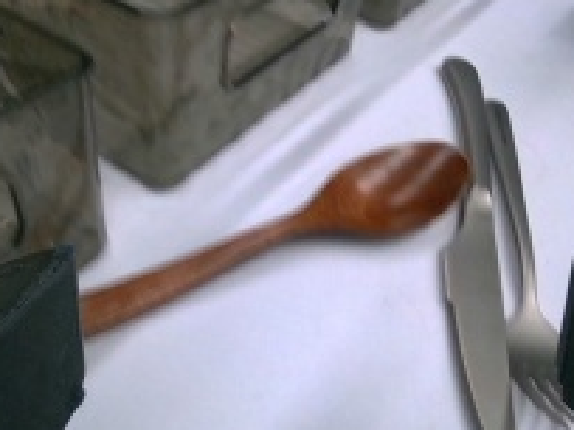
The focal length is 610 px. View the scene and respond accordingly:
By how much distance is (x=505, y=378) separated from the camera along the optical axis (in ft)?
0.67

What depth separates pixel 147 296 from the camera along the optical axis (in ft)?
0.68

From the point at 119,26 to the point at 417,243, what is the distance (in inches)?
5.36

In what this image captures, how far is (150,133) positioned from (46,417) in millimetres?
157

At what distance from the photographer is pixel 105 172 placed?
0.823ft

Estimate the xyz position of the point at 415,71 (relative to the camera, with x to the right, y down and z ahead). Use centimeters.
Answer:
(6.7, -7.5, 32.7)

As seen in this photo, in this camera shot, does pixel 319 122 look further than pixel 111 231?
Yes

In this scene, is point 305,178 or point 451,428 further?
point 305,178

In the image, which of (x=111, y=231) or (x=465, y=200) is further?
(x=465, y=200)

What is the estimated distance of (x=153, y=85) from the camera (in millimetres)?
210

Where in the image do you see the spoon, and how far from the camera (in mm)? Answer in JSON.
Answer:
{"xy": [291, 220], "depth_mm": 230}

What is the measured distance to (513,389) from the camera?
20.3 cm

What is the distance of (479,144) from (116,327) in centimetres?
18.2

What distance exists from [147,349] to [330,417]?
2.49 inches

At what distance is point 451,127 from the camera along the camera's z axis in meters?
0.30

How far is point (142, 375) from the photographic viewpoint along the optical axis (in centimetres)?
19.2

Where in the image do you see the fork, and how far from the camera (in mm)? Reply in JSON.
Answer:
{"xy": [533, 338], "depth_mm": 216}

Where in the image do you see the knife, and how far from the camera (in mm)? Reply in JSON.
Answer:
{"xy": [479, 285], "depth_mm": 229}

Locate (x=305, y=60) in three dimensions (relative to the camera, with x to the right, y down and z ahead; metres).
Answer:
(0.008, -0.073, 0.293)

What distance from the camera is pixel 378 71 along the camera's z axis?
0.32m
